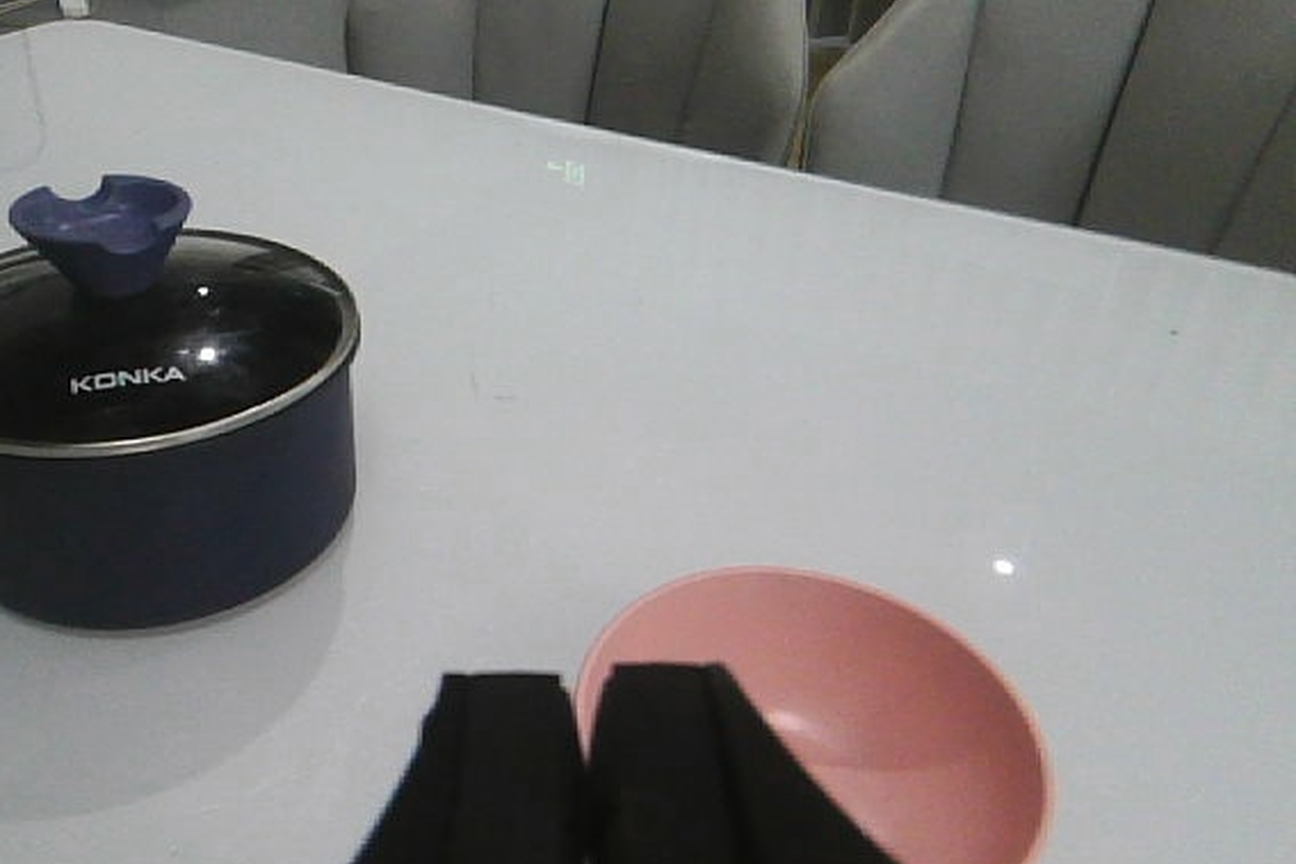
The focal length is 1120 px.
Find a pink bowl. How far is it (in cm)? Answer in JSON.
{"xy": [888, 707], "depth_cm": 37.0}
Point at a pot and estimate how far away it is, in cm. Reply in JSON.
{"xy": [117, 395], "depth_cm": 37.8}
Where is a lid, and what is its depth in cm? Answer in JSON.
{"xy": [5, 359], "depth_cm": 39.0}
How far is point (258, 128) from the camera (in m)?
0.87
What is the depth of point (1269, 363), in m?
0.65
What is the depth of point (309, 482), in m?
0.43
